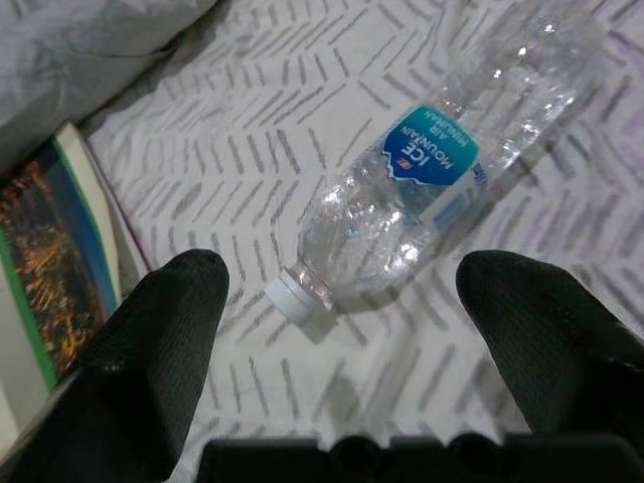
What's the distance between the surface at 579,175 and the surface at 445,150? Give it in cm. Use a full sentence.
Going straight from the surface at 579,175 to the surface at 445,150 covers 8.1 cm.
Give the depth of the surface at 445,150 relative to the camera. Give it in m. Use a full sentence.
The surface at 445,150 is at a depth of 0.187 m.
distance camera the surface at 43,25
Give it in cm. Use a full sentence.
The estimated depth of the surface at 43,25 from the camera is 30.5 cm.
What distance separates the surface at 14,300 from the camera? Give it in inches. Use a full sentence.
The estimated depth of the surface at 14,300 from the camera is 12.0 in.
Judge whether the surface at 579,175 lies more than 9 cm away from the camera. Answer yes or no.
Yes
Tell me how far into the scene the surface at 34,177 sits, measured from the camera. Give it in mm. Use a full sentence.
The camera sees the surface at 34,177 at a depth of 332 mm.
